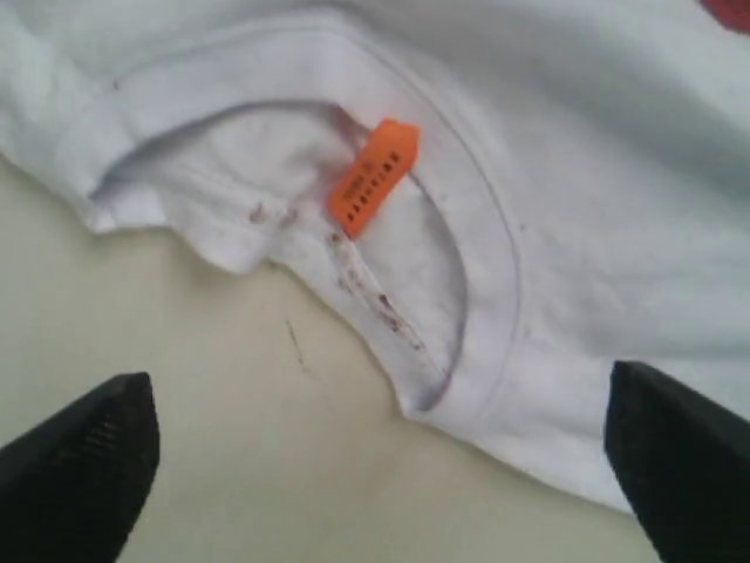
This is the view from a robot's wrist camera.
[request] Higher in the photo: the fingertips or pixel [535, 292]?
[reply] pixel [535, 292]
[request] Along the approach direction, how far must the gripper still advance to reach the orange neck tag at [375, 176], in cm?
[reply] 8.1 cm
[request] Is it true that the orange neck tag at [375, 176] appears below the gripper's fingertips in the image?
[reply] no
